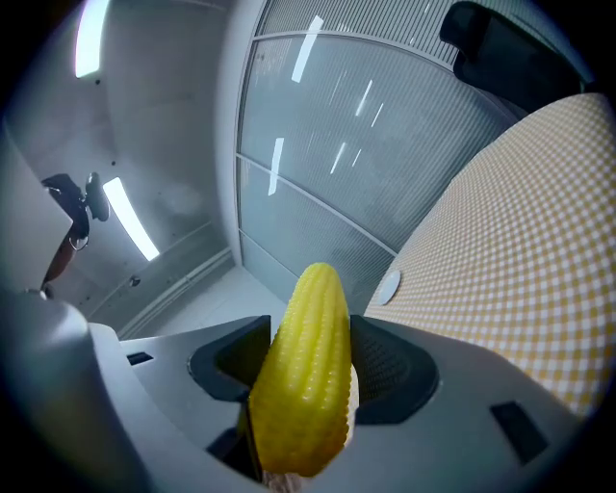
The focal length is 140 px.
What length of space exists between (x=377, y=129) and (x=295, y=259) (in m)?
1.376

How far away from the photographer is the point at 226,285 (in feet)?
8.260

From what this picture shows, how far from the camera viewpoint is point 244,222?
5.991ft

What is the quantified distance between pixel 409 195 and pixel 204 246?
3208 mm

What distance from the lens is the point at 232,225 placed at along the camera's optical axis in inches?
80.32

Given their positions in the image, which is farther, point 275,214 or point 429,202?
point 275,214

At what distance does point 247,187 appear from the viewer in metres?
1.410

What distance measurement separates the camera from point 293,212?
4.141 feet

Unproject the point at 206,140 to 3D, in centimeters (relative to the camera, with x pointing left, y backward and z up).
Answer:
(127.1, -133.0, 131.8)

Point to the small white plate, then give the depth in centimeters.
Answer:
(388, 286), 54.5 centimeters

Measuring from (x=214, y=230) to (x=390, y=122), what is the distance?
299.1cm

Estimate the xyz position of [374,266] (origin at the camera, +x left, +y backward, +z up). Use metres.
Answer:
(-0.516, -1.088, -0.154)

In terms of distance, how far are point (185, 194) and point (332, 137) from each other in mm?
2411

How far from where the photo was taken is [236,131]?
41.29 inches

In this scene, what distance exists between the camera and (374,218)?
2.932 feet

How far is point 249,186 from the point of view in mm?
1391

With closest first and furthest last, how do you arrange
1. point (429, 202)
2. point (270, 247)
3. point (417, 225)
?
1. point (429, 202)
2. point (417, 225)
3. point (270, 247)

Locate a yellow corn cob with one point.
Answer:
(306, 365)

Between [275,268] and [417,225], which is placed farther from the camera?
[275,268]
